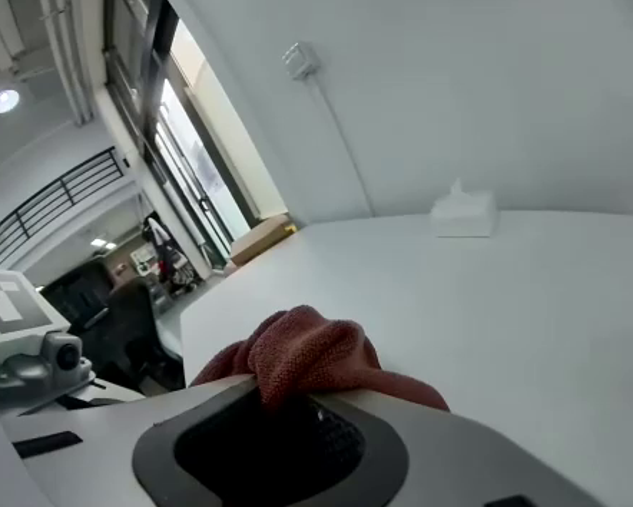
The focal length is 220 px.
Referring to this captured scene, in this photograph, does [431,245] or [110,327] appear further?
[110,327]

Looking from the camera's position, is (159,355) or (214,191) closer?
(159,355)

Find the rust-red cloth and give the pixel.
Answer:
[304,344]

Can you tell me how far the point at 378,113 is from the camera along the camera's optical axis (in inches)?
19.56

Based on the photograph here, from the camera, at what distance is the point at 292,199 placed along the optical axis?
85.3 cm

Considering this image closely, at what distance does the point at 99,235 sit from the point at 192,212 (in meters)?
2.512

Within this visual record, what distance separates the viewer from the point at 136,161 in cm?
275.6

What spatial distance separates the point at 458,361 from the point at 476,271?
0.145 m

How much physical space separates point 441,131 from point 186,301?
347.4 centimetres

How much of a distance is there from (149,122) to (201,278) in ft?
8.214

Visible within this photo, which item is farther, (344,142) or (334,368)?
(344,142)

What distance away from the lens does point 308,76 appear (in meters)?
0.532

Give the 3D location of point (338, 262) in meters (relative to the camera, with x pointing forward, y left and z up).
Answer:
(0.469, -0.048, -0.020)

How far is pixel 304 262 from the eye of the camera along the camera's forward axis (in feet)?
1.799

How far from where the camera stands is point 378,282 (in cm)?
34.6

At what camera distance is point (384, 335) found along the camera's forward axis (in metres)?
0.248

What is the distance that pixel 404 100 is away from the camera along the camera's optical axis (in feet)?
1.447

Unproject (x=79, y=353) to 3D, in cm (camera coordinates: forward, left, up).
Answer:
(8.1, 15.1, -6.4)
